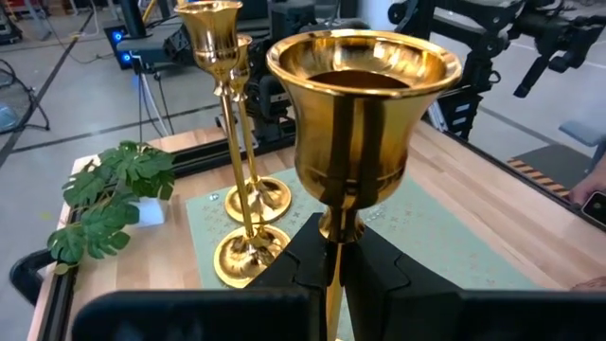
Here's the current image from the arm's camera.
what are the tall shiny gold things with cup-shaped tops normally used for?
they're normally used to hold candles upright.
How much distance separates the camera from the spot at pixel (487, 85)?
83.2 cm
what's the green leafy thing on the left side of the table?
a plant with lobed leaves
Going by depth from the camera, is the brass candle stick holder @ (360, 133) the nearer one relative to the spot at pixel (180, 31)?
yes
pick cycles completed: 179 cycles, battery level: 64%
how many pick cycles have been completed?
179 pick cycles have been completed.
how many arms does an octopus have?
eight arms
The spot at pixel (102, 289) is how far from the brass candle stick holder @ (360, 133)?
48.0 cm
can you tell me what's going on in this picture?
a black gripper is holding a shiny gold candle holder over a wooden table, with two more gold holders on a pale green mat and a leafy green plant nearby.
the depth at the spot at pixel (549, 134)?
219.3 cm
